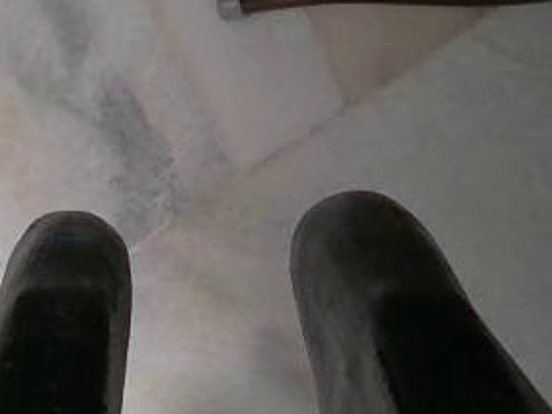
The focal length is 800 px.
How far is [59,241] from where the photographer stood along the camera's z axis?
0.090m

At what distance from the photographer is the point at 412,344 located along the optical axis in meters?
0.073

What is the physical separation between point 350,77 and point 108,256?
0.636 meters

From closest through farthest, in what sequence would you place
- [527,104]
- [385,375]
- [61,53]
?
[385,375] → [61,53] → [527,104]

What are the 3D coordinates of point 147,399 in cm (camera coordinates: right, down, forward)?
(-10.9, 16.2, 65.2)

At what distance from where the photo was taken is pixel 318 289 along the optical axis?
0.095m

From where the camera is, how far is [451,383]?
0.225ft

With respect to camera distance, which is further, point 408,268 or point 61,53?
point 61,53

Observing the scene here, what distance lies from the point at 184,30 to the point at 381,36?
175 mm

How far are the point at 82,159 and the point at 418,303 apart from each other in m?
0.613

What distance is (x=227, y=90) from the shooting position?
68.9cm

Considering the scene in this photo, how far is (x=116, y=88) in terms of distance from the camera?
2.207 ft

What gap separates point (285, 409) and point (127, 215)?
21.1 centimetres

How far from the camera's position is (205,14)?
0.693 metres

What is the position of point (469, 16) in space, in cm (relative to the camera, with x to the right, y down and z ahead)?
(16.9, -17.0, 73.6)

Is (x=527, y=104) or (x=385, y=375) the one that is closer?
(x=385, y=375)

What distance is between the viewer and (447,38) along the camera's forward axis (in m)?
0.729

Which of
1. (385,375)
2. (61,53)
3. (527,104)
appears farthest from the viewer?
(527,104)

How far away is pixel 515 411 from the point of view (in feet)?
0.223

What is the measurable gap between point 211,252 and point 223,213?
1.38 inches

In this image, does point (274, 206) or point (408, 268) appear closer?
point (408, 268)

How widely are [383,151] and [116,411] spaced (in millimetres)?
649

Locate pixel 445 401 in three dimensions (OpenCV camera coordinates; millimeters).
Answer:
(14, 16, 67)
